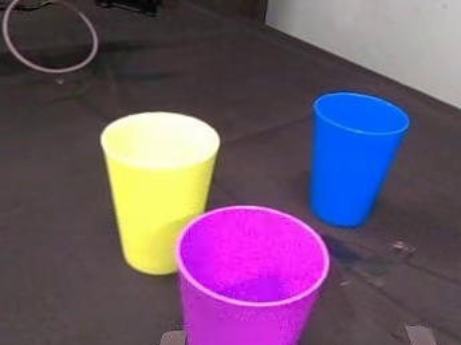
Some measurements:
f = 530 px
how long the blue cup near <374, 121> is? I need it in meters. 0.094 m.
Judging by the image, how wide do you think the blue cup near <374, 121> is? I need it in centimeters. 5.2 cm.
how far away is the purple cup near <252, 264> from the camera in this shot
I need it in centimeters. 25.8 cm.
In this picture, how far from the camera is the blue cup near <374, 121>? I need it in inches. 15.1 in.
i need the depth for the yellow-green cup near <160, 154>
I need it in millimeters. 321 mm.
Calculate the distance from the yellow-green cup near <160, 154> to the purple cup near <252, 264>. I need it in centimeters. 10.3 cm.
